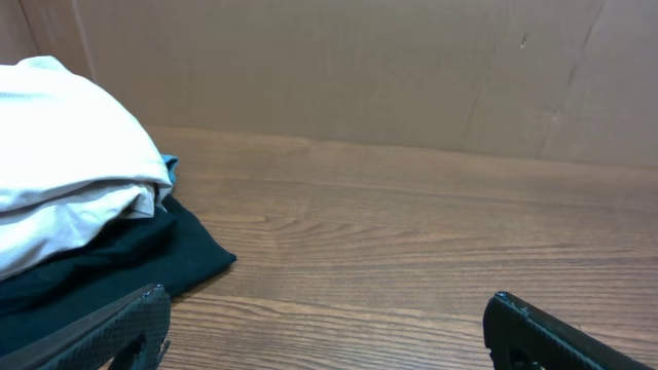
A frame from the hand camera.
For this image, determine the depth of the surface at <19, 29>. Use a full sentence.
The camera is separated from the surface at <19, 29> by 52.3 cm.
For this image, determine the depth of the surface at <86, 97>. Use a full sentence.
The camera is separated from the surface at <86, 97> by 31.2 cm.
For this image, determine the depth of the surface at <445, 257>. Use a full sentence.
The camera is separated from the surface at <445, 257> by 36.4 cm.
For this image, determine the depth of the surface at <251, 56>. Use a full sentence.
The camera is separated from the surface at <251, 56> by 55.2 cm.
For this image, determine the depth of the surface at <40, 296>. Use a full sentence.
The camera is separated from the surface at <40, 296> by 22.2 cm.
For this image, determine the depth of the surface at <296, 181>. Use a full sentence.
The camera is separated from the surface at <296, 181> by 47.9 cm.
